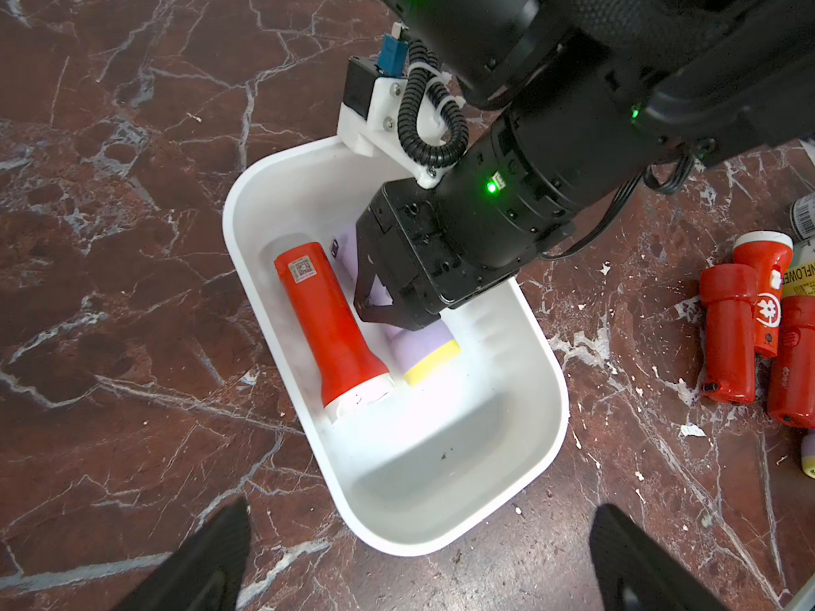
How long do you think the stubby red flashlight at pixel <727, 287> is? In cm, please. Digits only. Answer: 12.4
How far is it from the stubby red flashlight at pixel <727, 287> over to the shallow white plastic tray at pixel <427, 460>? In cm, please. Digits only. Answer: 32.7
